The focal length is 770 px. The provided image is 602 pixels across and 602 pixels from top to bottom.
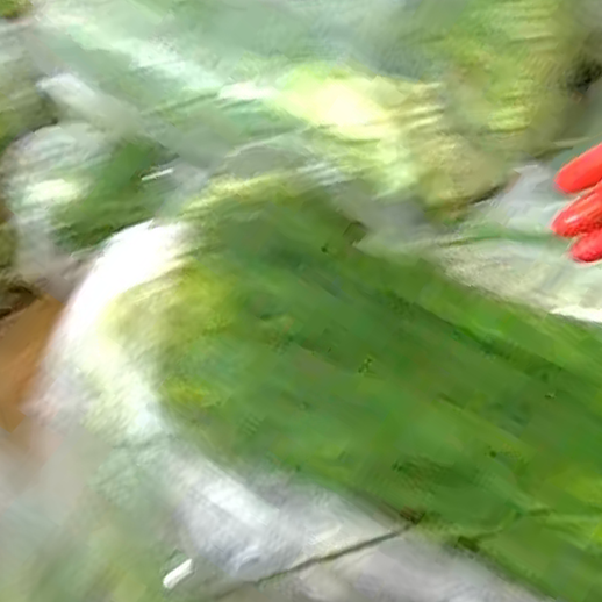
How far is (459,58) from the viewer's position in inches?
29.92

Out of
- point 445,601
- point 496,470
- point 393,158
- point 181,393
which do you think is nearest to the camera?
point 445,601

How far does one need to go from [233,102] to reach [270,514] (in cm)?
44.5

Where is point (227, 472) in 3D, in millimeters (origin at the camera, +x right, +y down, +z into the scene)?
(-52, 124, 567)

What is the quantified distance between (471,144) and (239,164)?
0.23 metres

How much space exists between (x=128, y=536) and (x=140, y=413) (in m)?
0.10

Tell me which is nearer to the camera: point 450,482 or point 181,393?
point 450,482

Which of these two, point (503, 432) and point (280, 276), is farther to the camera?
point (280, 276)

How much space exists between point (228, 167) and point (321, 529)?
0.38 meters

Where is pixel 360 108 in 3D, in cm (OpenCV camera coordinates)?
(6.0, -19.0, 74.7)

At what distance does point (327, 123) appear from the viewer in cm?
75.6

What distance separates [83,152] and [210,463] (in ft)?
1.87

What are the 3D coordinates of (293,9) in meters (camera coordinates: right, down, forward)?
(-0.007, -0.325, 0.850)

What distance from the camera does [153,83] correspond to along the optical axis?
2.908 ft

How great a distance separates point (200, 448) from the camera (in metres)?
0.58

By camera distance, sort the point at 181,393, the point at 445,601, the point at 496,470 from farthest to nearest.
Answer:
the point at 181,393 → the point at 496,470 → the point at 445,601

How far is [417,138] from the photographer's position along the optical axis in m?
0.74

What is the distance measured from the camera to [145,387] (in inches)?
24.09

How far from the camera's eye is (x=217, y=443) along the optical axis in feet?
1.90

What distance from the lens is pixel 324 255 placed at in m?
0.65

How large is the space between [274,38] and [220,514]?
1.771ft

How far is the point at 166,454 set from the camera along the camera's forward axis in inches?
23.01
